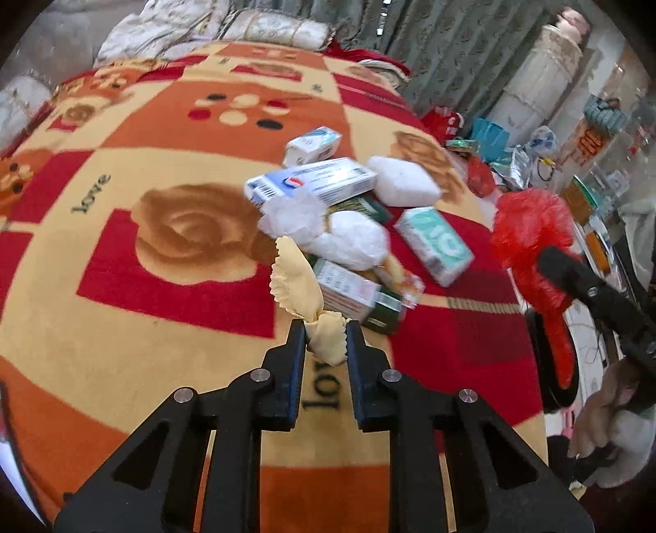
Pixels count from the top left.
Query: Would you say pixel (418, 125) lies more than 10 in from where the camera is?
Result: Yep
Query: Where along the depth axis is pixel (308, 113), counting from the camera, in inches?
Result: 13.2 in
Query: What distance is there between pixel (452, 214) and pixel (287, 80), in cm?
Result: 41.5 cm
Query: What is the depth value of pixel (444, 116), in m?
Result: 1.573 m
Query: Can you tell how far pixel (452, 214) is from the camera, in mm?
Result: 303 mm
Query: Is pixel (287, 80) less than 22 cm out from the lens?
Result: Nope
